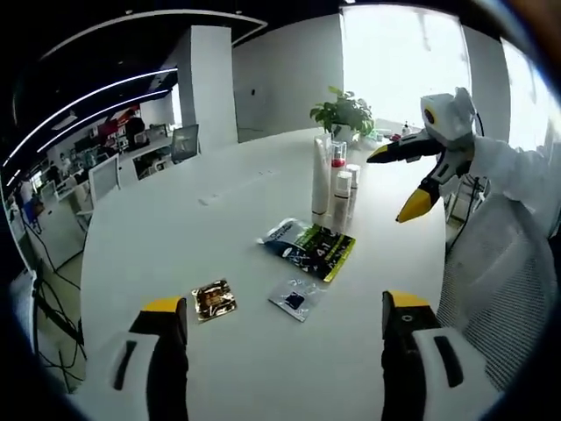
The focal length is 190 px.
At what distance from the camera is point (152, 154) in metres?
2.22

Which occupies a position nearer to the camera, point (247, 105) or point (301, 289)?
point (301, 289)

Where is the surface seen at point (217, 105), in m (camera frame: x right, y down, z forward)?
(-1.048, -1.645, 2.440)

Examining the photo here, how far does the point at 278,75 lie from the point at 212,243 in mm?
3129

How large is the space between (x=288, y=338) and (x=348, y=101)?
110.7cm

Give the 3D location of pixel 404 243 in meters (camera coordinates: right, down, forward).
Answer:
(0.248, 0.068, 0.321)

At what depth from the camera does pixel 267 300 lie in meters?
0.25

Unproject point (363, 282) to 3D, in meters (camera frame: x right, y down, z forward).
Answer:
(0.125, 0.115, 0.259)

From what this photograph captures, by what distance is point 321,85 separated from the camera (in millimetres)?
2201

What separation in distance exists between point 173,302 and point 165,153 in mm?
2965

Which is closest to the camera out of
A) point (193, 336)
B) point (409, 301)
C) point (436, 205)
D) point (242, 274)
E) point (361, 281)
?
point (409, 301)

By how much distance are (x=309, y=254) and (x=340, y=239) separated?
7.2 cm

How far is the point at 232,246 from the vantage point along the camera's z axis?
13.62 inches

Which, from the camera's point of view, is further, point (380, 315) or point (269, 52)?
point (269, 52)

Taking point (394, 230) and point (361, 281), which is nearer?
point (361, 281)

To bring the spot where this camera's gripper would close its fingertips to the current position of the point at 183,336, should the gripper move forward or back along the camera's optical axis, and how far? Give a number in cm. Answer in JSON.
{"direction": "back", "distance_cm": 5.4}

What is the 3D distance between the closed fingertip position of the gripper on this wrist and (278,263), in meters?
0.19

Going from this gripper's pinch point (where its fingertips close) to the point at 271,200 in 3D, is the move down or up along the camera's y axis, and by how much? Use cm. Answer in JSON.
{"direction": "up", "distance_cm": 7.7}

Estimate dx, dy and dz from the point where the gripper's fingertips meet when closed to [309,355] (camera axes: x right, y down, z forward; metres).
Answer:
(0.033, 0.126, 0.048)

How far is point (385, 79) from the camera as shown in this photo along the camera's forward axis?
1.65 metres

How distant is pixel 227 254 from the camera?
32.7 cm

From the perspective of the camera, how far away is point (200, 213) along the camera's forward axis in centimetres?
45.0

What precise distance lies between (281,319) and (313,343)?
0.06 m

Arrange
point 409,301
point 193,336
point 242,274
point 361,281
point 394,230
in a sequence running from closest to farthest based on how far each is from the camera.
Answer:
point 409,301, point 193,336, point 361,281, point 242,274, point 394,230

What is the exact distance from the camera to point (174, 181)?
674 mm

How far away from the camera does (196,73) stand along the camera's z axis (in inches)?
76.11

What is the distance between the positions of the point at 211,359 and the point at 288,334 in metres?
0.11
